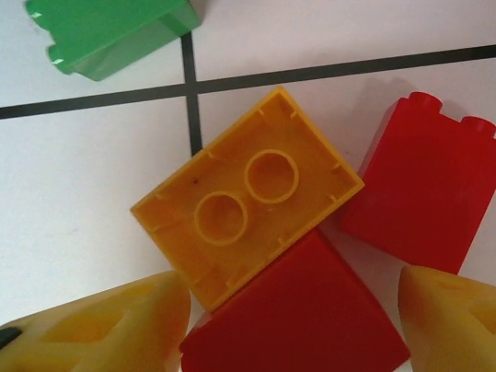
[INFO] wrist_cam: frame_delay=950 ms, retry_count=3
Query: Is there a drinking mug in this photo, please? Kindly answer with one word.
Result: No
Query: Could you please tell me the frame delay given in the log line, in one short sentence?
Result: The frame delay is 950 ms.
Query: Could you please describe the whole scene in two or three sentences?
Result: Several toy building bricks lie on a white surface marked with dark lines, seen from close above. A yellow-orange brick shows its hollow underside in the middle, with two red bricks beside it and part of a green one at the upper left. Two yellow gripper fingers reach in from the lower corners.
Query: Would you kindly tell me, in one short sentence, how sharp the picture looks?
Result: The picture is a little soft and grainy, but the bricks are still clear.
